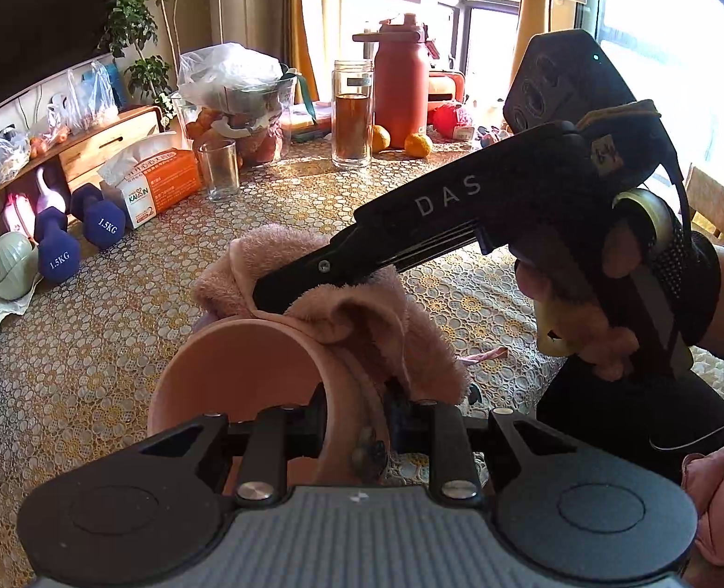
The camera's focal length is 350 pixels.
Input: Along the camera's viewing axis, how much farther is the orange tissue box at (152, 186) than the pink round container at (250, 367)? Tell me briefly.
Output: 22.8 centimetres farther.
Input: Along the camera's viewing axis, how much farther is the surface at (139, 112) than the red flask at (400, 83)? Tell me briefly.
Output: 64.5 centimetres farther.
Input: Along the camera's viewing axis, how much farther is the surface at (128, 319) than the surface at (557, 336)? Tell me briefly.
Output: 13.7 centimetres farther.
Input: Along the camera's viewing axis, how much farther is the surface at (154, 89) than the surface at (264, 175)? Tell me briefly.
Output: 72.4 centimetres farther.
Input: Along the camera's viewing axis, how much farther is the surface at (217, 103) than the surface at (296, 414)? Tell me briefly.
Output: 32.9 centimetres farther.
